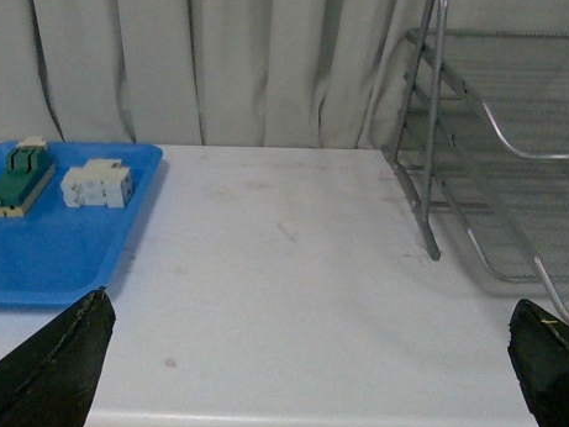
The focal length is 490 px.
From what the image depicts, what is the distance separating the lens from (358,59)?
66.8cm

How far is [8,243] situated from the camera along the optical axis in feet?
1.768

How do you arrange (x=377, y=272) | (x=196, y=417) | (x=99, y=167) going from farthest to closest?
(x=99, y=167) > (x=377, y=272) > (x=196, y=417)

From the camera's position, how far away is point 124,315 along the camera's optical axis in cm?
45.9

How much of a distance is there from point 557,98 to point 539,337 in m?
0.725

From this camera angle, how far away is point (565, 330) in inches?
3.57

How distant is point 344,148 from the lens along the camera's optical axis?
77.8 centimetres

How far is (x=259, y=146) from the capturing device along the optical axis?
0.772 m

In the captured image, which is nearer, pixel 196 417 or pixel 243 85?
pixel 196 417

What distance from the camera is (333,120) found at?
73.6 cm

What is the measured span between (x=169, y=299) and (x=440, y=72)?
0.367 metres

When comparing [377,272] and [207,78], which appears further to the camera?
[207,78]

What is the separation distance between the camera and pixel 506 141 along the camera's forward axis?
417 mm

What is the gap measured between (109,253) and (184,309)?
0.324 ft

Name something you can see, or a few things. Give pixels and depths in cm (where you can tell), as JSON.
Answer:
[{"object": "white breaker", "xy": [98, 184], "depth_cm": 58.9}, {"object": "rack", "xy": [430, 196]}, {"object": "green-topped switch", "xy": [17, 179], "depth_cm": 59.7}]

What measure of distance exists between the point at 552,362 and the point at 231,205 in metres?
0.551

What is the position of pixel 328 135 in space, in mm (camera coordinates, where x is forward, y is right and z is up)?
(756, 67, 120)

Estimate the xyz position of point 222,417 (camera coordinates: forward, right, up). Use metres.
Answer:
(0.377, -0.047, -0.155)
